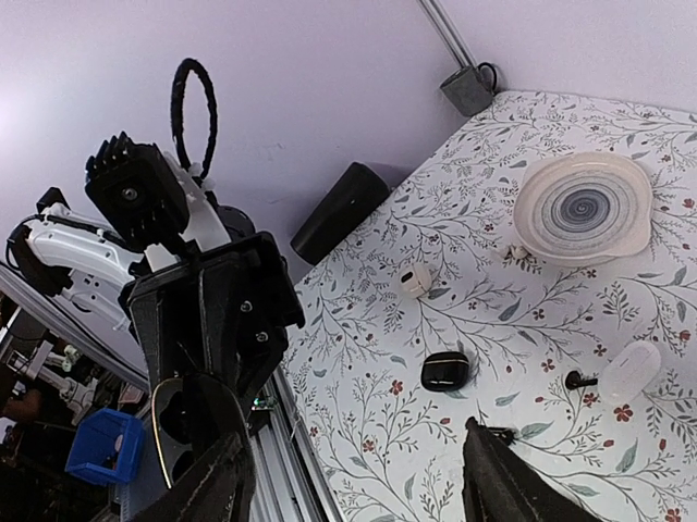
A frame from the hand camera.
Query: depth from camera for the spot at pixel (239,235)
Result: around 10.4 inches
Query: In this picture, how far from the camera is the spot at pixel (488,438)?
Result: around 3.2 inches
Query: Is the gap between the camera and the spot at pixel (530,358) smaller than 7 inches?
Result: no
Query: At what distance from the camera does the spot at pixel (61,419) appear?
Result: around 40.0 inches
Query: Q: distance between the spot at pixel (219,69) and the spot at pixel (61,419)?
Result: around 53.0 inches
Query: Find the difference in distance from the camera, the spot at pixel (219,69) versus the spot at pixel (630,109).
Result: around 5.5 inches
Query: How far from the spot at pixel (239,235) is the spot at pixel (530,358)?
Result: around 11.7 inches
